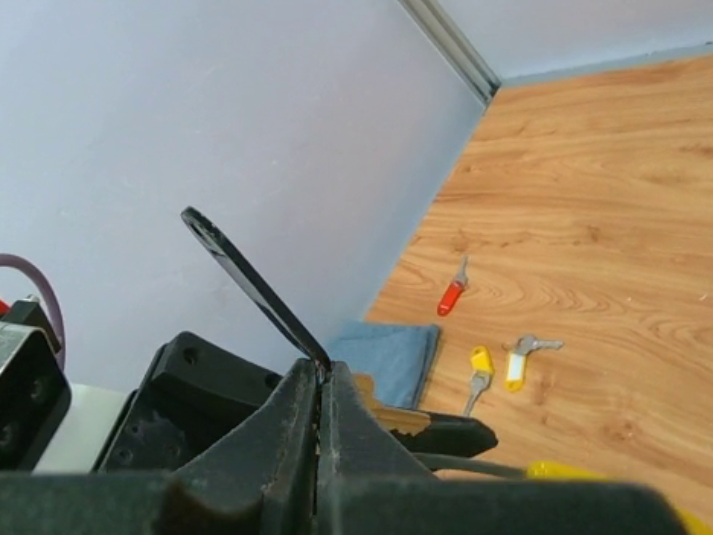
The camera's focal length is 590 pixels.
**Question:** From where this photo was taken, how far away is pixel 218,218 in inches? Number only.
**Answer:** 30.1

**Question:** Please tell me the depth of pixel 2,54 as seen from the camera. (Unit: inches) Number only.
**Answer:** 24.4

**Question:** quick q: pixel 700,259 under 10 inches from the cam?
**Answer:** No

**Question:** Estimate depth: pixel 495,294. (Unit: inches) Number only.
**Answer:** 27.0

